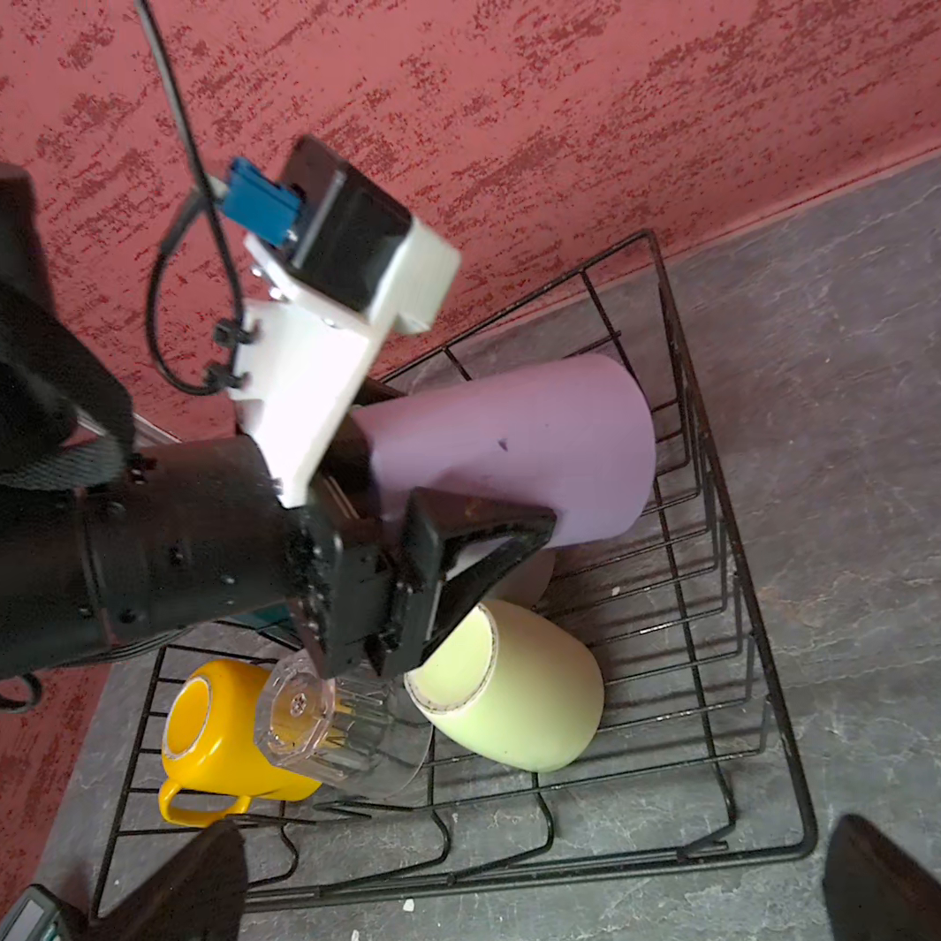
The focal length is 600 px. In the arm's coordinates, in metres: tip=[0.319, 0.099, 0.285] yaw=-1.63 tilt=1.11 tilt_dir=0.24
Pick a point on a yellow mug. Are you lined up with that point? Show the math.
Yellow mug: at (221, 734)
Where the gripper would land if it went straight down: (812, 905)
Offset right in the image ≈ -0.316 m
Offset up in the image ≈ 0.086 m
Image right, in the arm's axes = (cos(yaw), sin(yaw)) = (cos(-1.63), sin(-1.63)) = (-0.059, -0.998)
Image up, in the arm's axes = (-sin(yaw), cos(yaw)) = (0.998, -0.059)
Move = offset right × image right + offset up × image up = -0.316 × (-0.059, -0.998) + 0.086 × (0.998, -0.059) = (0.104, 0.310) m
Target = tip + move = (0.319, 0.099) + (0.104, 0.310) = (0.423, 0.409) m
Distance to move = √(0.104² + 0.310²) = 0.327 m
Lined up (within 0.02 m)? 0.327 ≥ 0.02, so no
